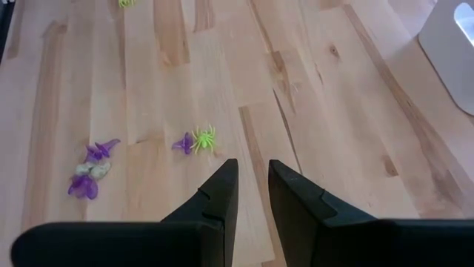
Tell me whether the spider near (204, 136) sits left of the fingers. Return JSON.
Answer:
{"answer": true}
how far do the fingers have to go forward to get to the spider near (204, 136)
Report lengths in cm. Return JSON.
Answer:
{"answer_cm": 14.7}
